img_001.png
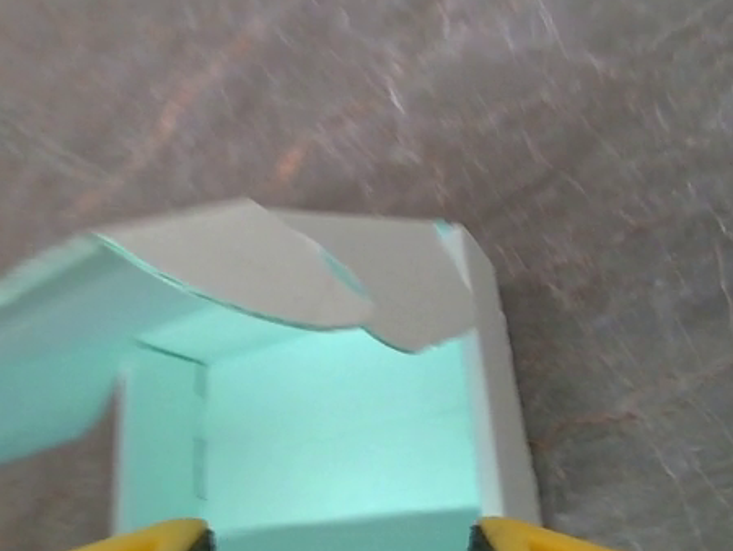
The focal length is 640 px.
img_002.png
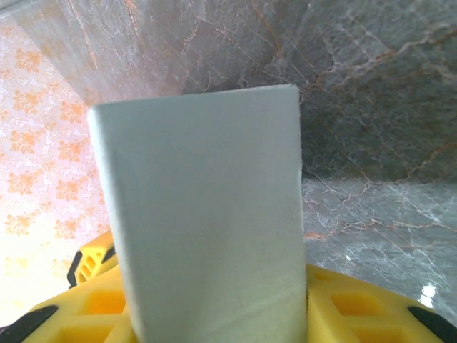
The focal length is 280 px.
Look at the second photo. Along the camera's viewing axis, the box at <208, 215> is 6 centimetres out.
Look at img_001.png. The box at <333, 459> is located 16 centimetres from the end effector's fingertips.
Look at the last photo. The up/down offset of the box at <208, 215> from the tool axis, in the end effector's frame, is 4 centimetres up.
